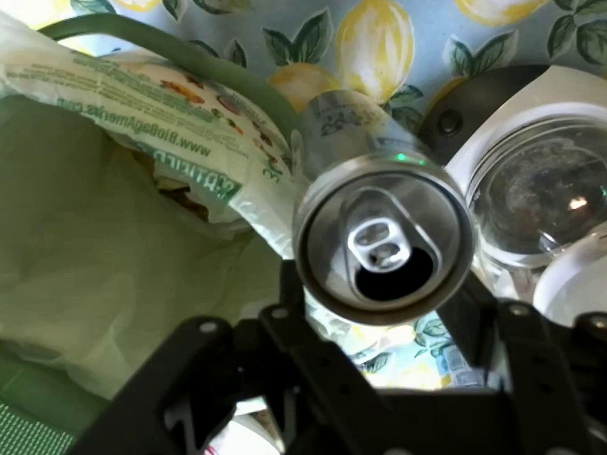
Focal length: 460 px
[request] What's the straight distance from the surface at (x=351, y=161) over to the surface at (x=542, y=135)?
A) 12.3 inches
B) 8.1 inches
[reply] A
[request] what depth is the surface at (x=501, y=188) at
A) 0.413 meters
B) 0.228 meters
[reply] A
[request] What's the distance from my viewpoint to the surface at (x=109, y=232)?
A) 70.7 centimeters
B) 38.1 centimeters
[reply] B
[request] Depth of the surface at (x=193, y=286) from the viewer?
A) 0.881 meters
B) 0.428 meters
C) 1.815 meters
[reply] B
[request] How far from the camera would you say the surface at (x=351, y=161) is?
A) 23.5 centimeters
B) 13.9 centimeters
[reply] B
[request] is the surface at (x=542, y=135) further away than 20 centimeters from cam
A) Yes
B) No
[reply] A
